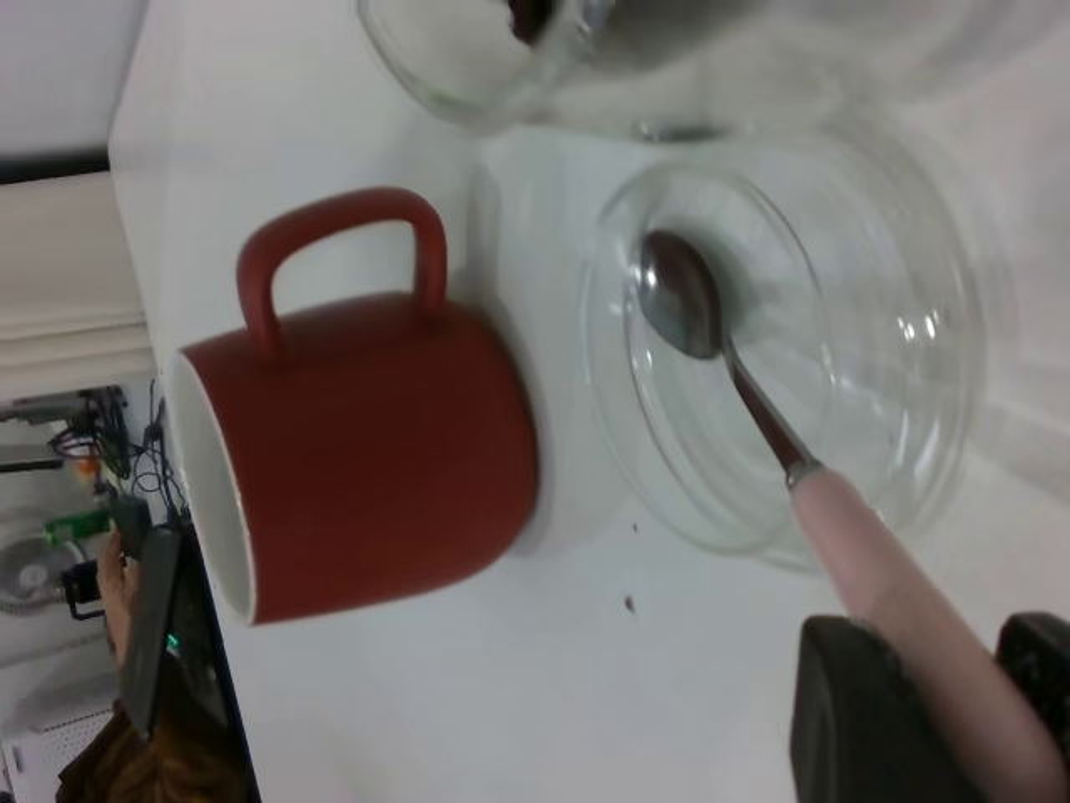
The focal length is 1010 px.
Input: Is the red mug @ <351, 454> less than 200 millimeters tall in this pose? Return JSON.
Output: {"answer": true}
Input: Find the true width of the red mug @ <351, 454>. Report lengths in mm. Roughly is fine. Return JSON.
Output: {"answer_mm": 107}
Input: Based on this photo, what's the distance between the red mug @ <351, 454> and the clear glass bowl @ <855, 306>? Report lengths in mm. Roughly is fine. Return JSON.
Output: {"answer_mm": 137}
